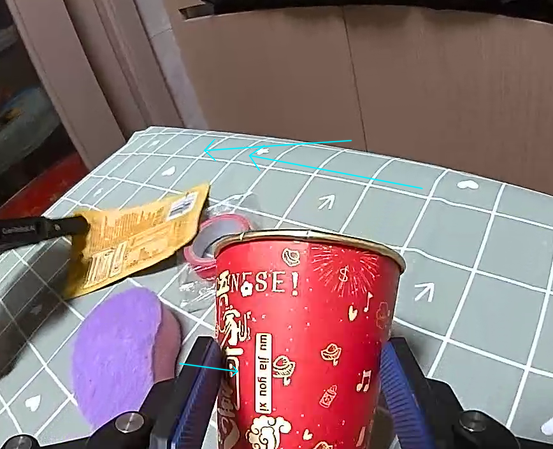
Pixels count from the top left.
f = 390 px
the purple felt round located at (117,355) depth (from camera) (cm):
20.1
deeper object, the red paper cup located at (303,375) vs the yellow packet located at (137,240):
yellow packet
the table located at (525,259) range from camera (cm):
19.7
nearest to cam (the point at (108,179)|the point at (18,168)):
point at (108,179)
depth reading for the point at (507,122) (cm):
39.0
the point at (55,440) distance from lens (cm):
19.5
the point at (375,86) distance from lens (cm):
51.4
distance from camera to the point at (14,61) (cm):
137.8
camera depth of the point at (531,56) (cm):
31.7
